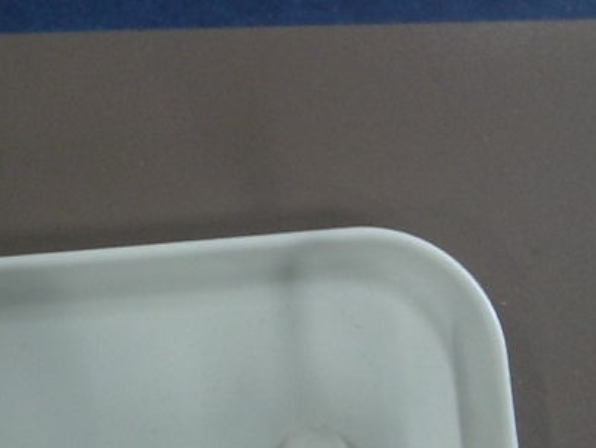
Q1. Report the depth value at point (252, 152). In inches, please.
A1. Roughly 7.0 in from the viewpoint.

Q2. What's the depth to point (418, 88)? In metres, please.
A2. 0.184 m from the camera.

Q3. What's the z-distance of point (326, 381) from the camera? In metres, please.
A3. About 0.169 m.

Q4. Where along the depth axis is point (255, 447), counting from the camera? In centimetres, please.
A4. It's roughly 16.5 cm from the lens.

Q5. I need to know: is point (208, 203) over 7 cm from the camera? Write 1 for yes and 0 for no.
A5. 1

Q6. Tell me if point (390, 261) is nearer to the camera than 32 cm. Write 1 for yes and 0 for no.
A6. 1

